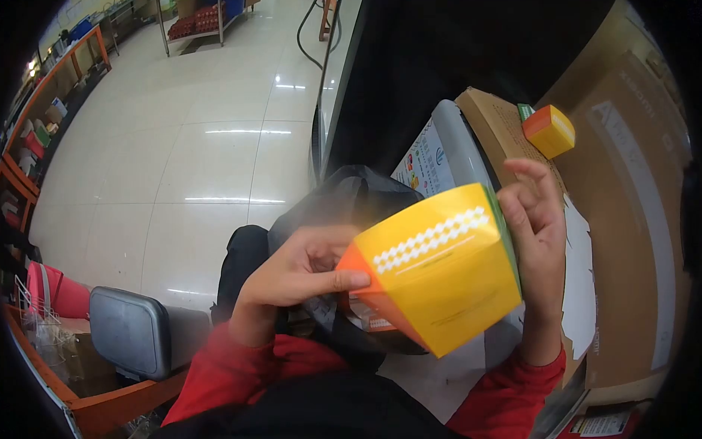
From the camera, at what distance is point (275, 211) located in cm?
112.6

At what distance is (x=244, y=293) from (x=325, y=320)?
13.4 cm

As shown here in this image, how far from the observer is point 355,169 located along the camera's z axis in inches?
21.89

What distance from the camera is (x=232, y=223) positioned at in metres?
1.040

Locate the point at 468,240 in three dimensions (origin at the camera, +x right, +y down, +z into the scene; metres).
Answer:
(0.072, 0.013, 0.129)

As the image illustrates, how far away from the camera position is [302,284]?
0.179 metres

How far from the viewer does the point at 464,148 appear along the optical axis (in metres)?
0.404

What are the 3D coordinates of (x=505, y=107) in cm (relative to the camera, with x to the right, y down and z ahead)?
(38.0, -27.1, 42.2)

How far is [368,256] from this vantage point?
173 mm

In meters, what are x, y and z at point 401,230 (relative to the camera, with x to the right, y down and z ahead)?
(0.035, 0.007, 0.159)

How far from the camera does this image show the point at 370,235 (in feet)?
0.565

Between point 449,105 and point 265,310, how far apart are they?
0.521 meters

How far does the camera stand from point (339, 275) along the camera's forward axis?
175 mm

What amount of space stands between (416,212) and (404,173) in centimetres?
51.1

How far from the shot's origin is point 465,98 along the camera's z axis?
1.365ft
